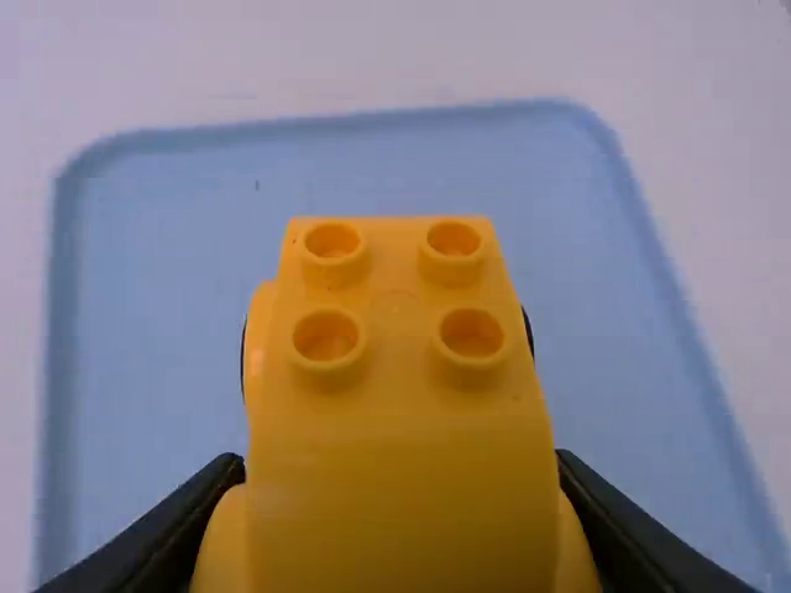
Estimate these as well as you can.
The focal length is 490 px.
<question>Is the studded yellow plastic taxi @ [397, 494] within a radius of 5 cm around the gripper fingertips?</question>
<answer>yes</answer>
